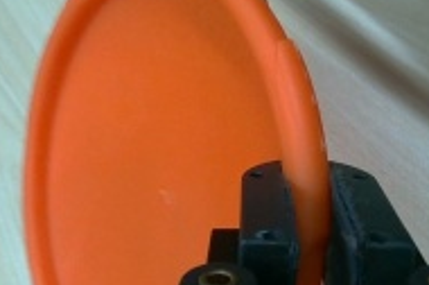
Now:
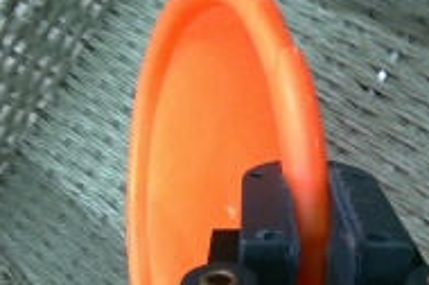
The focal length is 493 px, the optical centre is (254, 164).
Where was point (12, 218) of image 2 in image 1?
out of view
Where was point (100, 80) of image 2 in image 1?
out of view
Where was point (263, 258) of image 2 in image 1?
on the gripper
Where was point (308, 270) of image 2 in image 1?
on the gripper
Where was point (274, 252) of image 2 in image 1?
on the gripper
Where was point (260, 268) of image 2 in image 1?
on the gripper
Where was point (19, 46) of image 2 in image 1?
out of view
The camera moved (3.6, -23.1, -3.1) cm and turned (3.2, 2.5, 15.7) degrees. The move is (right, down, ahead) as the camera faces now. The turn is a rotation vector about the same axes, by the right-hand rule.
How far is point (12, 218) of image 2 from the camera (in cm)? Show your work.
In image 1: out of view, so can't triangulate
Depth: about 30.8 cm
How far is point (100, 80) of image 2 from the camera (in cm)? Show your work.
In image 1: out of view, so can't triangulate
Depth: about 30.7 cm
